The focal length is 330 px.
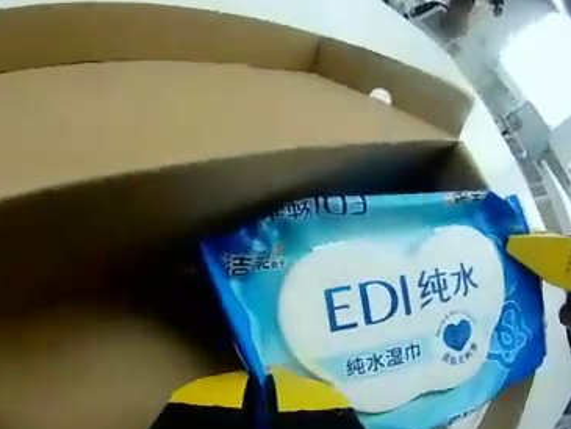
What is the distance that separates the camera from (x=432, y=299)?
125mm

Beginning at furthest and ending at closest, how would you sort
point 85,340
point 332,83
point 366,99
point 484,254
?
point 332,83
point 366,99
point 484,254
point 85,340

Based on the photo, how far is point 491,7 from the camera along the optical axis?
2.173m

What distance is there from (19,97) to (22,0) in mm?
204

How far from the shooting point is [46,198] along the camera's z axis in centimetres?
6.1

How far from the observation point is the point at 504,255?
0.457ft

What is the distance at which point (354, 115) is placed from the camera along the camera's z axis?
169 mm

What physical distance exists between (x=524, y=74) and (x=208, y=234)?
16.724 feet

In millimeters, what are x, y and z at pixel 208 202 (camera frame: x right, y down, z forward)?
(-25, -4, 107)

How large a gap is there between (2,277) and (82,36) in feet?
0.498

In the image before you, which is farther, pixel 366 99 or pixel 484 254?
pixel 366 99

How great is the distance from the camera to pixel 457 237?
0.136 m

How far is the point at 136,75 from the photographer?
0.148 metres

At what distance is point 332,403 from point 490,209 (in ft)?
0.417

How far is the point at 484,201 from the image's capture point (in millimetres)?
149

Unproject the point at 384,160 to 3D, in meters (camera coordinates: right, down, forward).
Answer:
(0.049, -0.026, 0.156)

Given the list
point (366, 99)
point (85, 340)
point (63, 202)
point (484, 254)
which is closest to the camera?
point (63, 202)

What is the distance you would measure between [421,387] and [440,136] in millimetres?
147

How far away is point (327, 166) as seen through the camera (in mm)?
130

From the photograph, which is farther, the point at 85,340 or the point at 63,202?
the point at 85,340

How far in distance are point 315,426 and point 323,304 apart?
0.054 m

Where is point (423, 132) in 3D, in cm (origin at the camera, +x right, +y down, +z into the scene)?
(8.5, -5.0, 18.6)

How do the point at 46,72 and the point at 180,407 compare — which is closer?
the point at 180,407
